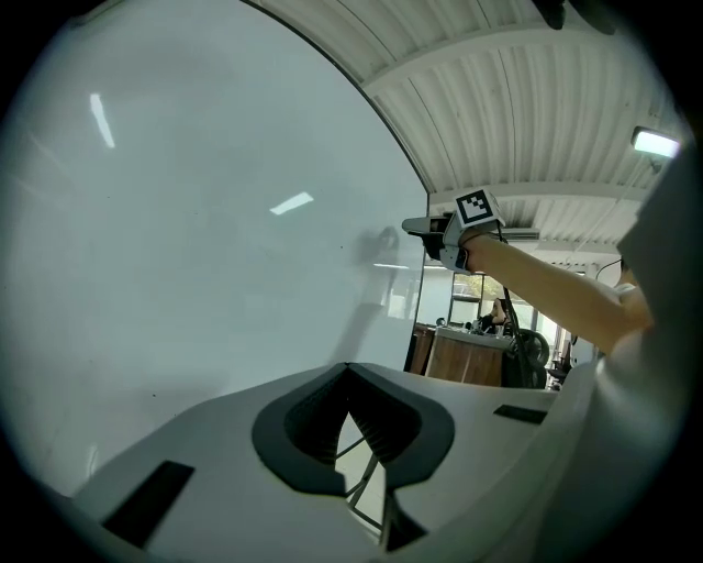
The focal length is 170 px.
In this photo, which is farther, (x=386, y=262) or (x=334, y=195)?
(x=386, y=262)

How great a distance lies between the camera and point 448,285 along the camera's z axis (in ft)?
14.126

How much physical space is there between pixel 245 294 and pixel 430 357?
1887mm

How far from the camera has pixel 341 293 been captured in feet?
0.897

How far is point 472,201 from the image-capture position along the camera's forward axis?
235 millimetres

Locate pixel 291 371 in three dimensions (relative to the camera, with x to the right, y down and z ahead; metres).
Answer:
(-0.082, 0.130, 0.209)

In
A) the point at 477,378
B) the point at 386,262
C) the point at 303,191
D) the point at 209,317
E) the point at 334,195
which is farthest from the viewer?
the point at 477,378

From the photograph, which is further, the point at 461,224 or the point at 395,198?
the point at 395,198

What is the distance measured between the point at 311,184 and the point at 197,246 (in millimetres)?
164

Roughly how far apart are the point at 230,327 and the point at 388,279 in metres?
0.330

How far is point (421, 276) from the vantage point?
0.571 meters

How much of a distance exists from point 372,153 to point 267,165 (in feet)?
0.852

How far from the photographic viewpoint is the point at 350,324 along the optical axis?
299mm

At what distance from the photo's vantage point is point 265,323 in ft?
0.592

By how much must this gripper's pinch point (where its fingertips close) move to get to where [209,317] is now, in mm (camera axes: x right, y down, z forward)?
(-148, -15, 24)

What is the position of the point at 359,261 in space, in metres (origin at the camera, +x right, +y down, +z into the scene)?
(0.018, -0.032, 0.305)

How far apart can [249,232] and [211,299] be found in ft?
0.263

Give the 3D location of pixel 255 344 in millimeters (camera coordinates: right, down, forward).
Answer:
(-110, 77, 171)

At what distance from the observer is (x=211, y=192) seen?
0.125 meters

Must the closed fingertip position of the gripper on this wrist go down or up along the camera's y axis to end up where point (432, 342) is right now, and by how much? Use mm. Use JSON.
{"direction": "down", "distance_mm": 632}

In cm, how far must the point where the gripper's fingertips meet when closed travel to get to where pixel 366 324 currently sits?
23.1

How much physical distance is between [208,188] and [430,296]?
5.204 m

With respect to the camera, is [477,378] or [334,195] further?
[477,378]

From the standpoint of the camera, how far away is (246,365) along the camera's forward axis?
0.533 ft

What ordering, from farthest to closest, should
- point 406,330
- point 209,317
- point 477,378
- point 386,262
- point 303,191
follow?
point 477,378 → point 406,330 → point 386,262 → point 303,191 → point 209,317

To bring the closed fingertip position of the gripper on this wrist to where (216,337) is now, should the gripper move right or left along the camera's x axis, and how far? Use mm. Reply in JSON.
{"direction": "left", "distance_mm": 145}

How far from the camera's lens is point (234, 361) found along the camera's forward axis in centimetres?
15.2
